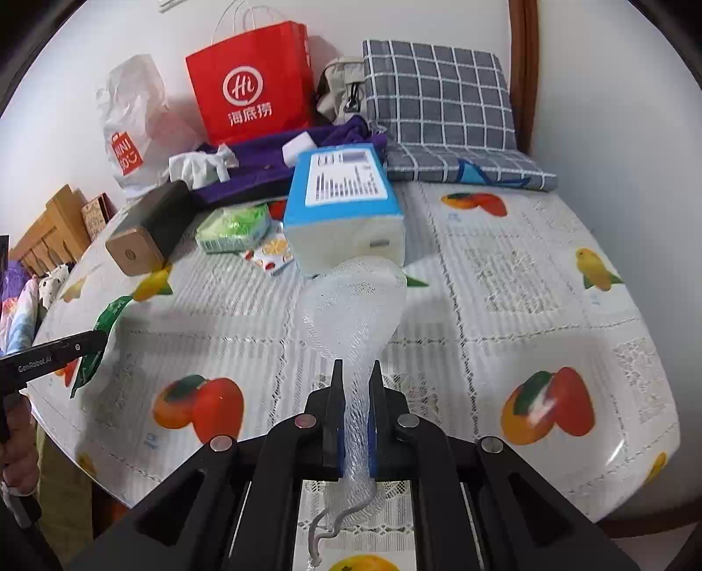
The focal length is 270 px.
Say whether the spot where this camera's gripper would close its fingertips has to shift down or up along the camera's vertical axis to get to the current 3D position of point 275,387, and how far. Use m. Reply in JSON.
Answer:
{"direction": "down", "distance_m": 0.021}

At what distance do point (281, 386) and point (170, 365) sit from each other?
0.339 feet

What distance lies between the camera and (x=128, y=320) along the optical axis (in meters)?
0.213

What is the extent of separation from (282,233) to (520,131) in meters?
0.631

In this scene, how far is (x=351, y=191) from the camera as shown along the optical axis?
0.669 feet

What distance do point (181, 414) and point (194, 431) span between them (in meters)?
0.019

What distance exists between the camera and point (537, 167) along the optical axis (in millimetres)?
305

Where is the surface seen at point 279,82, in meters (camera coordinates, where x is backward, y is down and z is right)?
(-0.369, -0.403, -0.144)

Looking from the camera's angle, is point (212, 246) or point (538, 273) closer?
point (538, 273)

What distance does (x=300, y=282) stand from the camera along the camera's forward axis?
0.224 metres

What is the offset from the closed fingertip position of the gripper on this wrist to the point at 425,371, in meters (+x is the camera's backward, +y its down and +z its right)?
(-0.035, 0.010, 0.043)

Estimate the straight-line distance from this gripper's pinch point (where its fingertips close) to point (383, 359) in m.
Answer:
0.047

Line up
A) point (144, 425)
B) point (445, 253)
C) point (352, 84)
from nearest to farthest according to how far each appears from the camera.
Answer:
point (144, 425)
point (445, 253)
point (352, 84)

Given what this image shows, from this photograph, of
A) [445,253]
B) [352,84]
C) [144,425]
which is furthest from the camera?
[352,84]

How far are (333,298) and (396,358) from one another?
6.7cm

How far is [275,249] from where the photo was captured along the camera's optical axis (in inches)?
9.95

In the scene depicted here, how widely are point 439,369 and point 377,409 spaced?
0.096 m

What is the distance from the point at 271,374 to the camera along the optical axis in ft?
0.564

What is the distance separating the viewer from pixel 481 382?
15.5cm

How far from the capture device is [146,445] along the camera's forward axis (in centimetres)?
13.3

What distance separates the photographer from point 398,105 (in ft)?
1.166

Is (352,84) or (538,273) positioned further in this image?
(352,84)

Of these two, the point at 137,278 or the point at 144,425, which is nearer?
the point at 144,425

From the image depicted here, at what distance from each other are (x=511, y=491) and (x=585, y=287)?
24.5 cm

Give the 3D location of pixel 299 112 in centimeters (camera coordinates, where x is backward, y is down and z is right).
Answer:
(-42.2, -35.9, -11.0)

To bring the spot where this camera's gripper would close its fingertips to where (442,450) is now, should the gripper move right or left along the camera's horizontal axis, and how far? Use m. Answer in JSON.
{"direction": "right", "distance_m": 0.022}

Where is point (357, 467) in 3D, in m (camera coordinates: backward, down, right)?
(-0.083, 0.060, 0.000)
